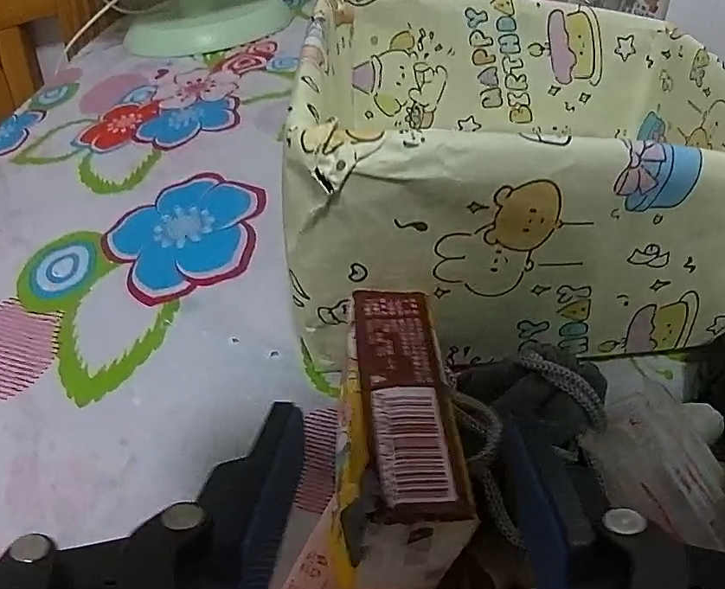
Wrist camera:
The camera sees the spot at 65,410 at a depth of 18.1 centimetres.
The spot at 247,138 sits 31.4 centimetres from the camera.
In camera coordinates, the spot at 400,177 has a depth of 12.3 centimetres.
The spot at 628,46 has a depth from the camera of 23.7 centimetres.
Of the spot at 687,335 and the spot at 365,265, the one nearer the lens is the spot at 365,265.
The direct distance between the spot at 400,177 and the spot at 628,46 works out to 20.4 centimetres.
